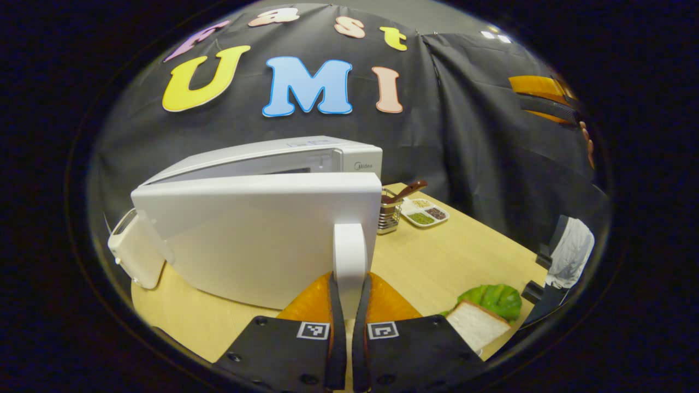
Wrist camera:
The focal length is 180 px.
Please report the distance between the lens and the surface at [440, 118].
Roughly 85.0 centimeters from the viewpoint.

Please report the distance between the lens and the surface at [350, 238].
Roughly 12.9 centimeters from the viewpoint.

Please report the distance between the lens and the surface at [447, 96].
Roughly 73.4 centimeters from the viewpoint.

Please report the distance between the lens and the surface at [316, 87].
Roughly 54.9 centimeters from the viewpoint.

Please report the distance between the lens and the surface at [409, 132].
Roughly 83.0 centimeters from the viewpoint.

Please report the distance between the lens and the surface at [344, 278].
Roughly 11.7 centimeters from the viewpoint.

